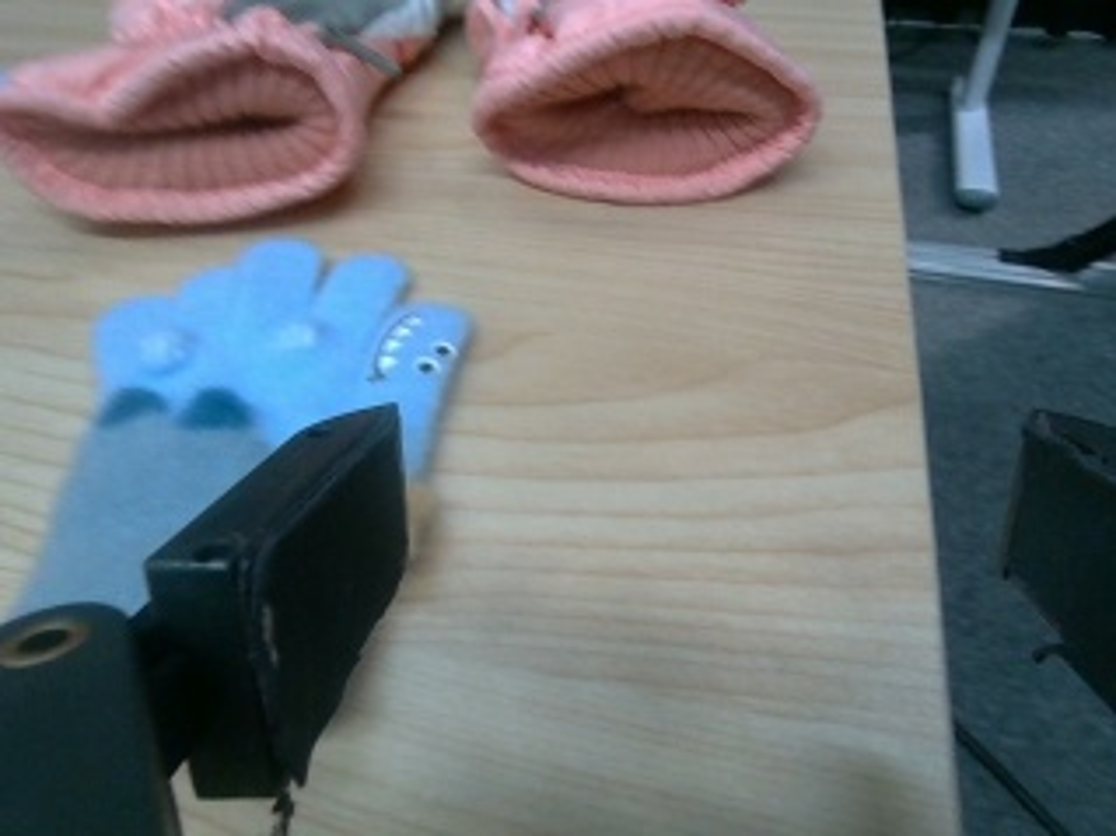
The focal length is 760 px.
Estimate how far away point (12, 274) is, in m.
0.21
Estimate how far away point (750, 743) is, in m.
0.12
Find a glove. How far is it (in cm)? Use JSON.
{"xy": [648, 106], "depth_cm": 22.1}
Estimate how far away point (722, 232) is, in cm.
21.9
